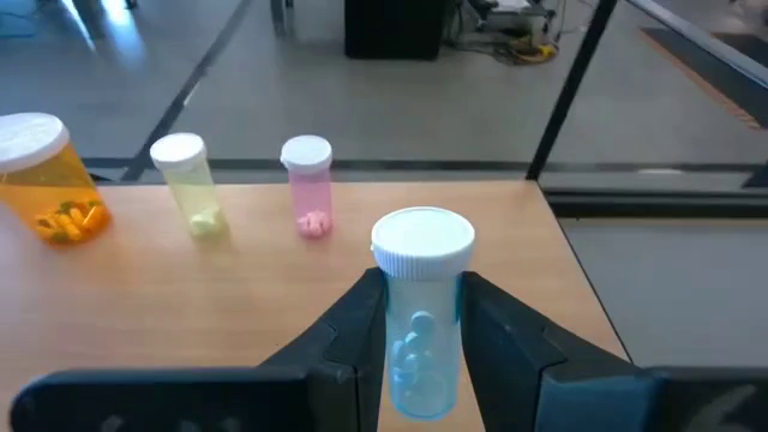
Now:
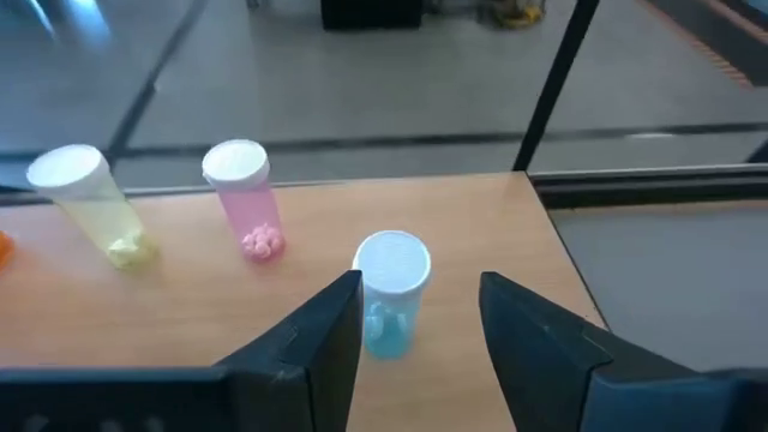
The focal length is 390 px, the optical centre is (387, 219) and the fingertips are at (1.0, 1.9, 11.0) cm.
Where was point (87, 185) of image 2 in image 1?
[193, 162]
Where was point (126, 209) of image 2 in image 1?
[211, 188]
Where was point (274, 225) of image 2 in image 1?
[326, 209]
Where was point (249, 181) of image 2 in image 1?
[316, 167]
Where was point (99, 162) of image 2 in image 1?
[201, 146]
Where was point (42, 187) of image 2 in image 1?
[162, 162]
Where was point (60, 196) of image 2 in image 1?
[173, 169]
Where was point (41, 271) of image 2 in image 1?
[133, 236]
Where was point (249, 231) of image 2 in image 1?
[304, 213]
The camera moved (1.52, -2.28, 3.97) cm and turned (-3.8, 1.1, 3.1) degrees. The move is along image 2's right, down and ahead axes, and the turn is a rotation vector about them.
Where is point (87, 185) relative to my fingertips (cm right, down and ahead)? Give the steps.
Same point in image 1: (193, 162)
Lens distortion: small
Without the rotation = (193, 162) rotated by (3.8, -1.1, -3.1) degrees = (178, 146)
Disparity in x = 178 − 87 = 91 px
Pixels from centre = 178 − 387 = -209 px
Depth = (focal length × move right − pixels from centre × move ahead) ÷ disparity = (390 × 1.52 − (-209) × 3.97) ÷ 91 = (592.8 − (-829.73)) ÷ 91 = 1422.53 ÷ 91 = 15.6 cm
Right of the camera ≈ -12.2 cm
Down from the camera ≈ -1.4 cm
From the fingertips = (right, down, depth) − fingertips = (-12.2, -1.4, 15.6) − (1.0, 1.9, 11.0) = (-13.2, -3.3, 4.6) cm
Would closing now pinch that exact spot? no
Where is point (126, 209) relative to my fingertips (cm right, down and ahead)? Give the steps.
Same point in image 1: (211, 188)
Lens distortion: small
Without the rotation = (211, 188) rotated by (3.8, -1.1, -3.1) degrees = (199, 171)
Disparity in x = 199 − 126 = 73 px
Pixels from centre = 199 − 387 = -188 px
Depth = (focal length × move right − pixels from centre × move ahead) ÷ disparity = (390 × 1.52 − (-188) × 3.97) ÷ 73 = (592.8 − (-746.36)) ÷ 73 = 1339.16 ÷ 73 = 18.3 cm
Right of the camera ≈ -12.4 cm
Down from the camera ≈ -0.5 cm
From the fingertips = (right, down, depth) − fingertips = (-12.4, -0.5, 18.3) − (1.0, 1.9, 11.0) = (-13.4, -2.4, 7.3) cm
Would closing now pinch that exact spot? no
